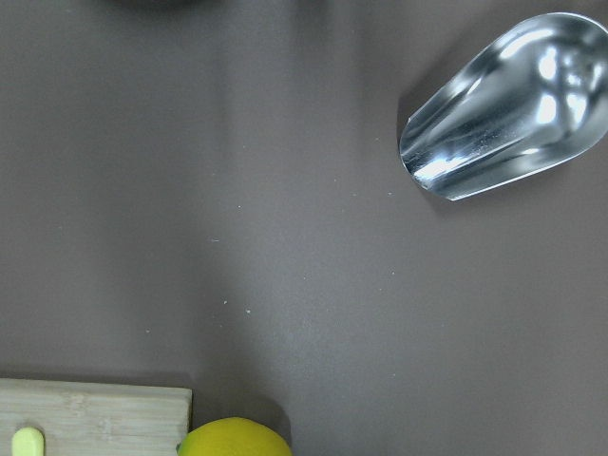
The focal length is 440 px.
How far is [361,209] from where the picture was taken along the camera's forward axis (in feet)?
1.120

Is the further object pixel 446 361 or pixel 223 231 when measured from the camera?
pixel 446 361

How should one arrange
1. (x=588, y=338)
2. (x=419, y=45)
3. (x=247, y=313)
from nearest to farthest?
(x=419, y=45), (x=247, y=313), (x=588, y=338)

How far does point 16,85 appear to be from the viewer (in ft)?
1.016

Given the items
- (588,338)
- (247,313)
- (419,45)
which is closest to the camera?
(419,45)

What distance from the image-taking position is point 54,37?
306 millimetres

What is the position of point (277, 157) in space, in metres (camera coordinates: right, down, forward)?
(-0.021, -0.052, 0.330)

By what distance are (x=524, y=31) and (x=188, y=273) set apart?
29.5 centimetres

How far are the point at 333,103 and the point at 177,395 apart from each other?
0.258m

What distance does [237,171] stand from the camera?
0.330m

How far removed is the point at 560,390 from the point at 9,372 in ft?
1.512

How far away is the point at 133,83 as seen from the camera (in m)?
0.314

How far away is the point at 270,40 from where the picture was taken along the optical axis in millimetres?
314

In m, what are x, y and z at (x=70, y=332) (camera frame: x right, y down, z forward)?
(-0.185, 0.084, 0.346)

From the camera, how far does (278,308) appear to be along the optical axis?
0.352 metres

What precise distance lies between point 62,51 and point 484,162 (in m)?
0.311

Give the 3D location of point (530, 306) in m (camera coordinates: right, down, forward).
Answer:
(0.188, 0.066, 0.365)

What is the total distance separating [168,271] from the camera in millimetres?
341

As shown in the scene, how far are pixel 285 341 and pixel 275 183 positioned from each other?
12.9cm

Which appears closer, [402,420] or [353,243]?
[353,243]

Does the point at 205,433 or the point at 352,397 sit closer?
the point at 205,433

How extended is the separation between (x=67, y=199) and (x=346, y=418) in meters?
0.284

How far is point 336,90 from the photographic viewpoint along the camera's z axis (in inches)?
12.74
